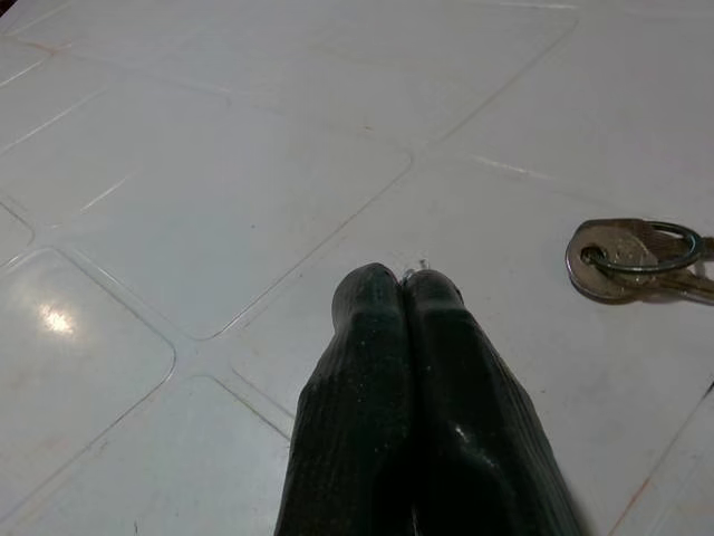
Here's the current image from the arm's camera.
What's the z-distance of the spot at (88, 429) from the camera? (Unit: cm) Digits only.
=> 13.4
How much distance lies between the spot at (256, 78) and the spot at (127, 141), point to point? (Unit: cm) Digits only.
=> 7.5
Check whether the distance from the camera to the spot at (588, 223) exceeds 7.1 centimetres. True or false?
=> true
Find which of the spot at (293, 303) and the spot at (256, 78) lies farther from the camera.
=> spot at (256, 78)
